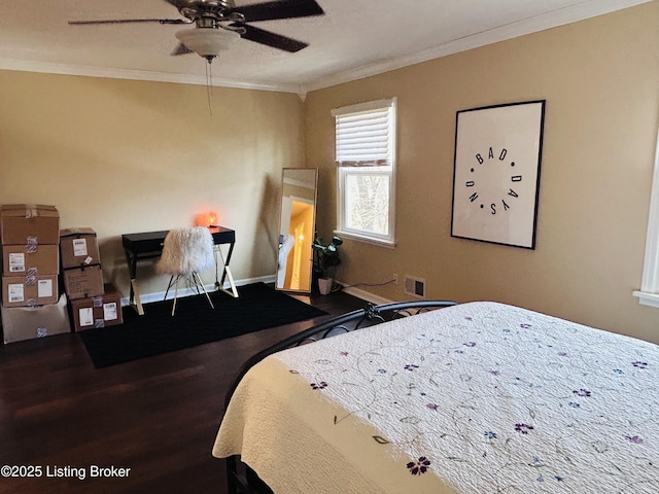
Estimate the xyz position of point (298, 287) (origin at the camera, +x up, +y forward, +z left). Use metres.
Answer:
(-0.44, 4.96, 0.34)

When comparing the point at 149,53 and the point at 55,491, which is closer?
the point at 55,491

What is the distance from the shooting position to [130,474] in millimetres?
2082

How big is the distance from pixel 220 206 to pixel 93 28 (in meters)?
2.30

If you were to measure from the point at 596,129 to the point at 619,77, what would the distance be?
285 millimetres

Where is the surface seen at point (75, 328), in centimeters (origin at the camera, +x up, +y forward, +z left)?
(-69, 384, 214)

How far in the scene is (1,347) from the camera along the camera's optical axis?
3.53 metres

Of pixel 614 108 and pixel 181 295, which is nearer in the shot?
pixel 614 108

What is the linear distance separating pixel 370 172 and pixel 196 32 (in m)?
2.74

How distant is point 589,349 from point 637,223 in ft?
3.99

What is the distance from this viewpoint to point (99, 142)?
14.0 ft

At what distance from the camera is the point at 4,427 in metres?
2.45

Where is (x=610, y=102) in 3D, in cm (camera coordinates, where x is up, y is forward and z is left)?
(81, 256, -157)

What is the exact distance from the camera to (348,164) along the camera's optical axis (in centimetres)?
469

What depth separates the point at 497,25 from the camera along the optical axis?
3.00 m

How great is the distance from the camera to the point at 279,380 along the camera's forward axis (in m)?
1.44

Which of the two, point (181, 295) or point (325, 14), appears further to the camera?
point (181, 295)

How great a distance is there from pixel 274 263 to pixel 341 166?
148 centimetres

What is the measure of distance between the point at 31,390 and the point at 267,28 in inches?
107

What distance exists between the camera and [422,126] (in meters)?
3.79

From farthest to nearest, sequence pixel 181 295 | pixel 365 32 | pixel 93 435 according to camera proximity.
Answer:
pixel 181 295
pixel 365 32
pixel 93 435

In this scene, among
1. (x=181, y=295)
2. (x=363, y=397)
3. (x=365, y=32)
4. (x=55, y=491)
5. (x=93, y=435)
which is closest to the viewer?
(x=363, y=397)

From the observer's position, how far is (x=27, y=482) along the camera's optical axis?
6.67 feet
